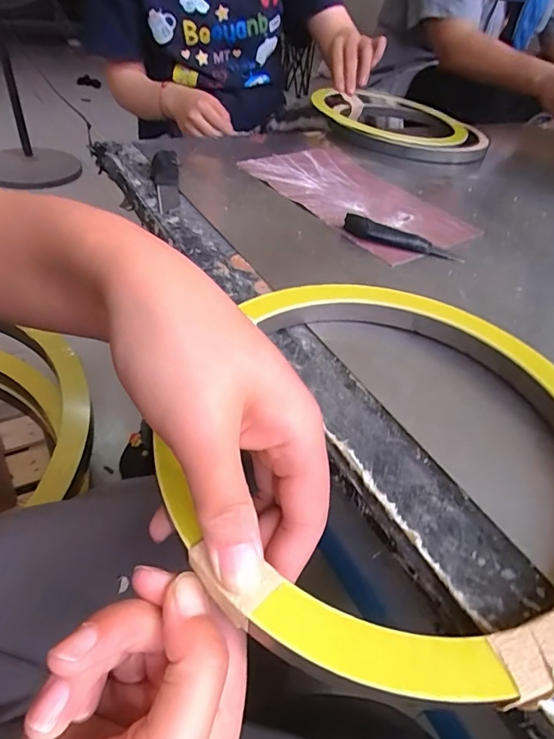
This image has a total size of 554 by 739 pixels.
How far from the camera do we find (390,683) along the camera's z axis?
143 mm

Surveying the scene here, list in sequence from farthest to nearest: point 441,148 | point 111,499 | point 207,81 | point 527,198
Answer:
point 207,81 > point 441,148 > point 527,198 > point 111,499

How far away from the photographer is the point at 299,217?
419mm

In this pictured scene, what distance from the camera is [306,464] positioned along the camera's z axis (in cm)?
16.7

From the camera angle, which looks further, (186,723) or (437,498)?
(437,498)

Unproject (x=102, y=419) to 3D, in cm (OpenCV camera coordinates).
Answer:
(-38.8, 11.0, 101.7)

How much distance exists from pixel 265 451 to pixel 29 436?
3.172 feet

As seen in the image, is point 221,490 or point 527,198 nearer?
point 221,490

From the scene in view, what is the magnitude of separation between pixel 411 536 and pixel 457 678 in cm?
5.9

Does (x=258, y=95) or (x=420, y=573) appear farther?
(x=258, y=95)

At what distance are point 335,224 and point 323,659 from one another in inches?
13.47

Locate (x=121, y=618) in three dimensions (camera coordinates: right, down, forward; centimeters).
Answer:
(-5.1, 8.3, 15.1)

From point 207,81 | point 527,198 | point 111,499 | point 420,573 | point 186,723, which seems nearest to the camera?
point 186,723

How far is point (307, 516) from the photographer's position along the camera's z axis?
175 mm

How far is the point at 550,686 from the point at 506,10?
1.256 meters

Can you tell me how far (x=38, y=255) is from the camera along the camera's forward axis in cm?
17.7

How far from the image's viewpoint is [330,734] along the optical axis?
0.334 meters

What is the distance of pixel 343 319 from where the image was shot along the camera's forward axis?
30.4 cm

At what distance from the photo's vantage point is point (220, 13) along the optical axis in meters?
0.820

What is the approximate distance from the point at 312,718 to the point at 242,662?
0.249 meters

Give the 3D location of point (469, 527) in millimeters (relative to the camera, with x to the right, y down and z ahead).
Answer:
(86, 71, 205)

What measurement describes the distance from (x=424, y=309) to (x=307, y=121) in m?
0.692

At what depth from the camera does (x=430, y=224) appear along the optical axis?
0.443 m
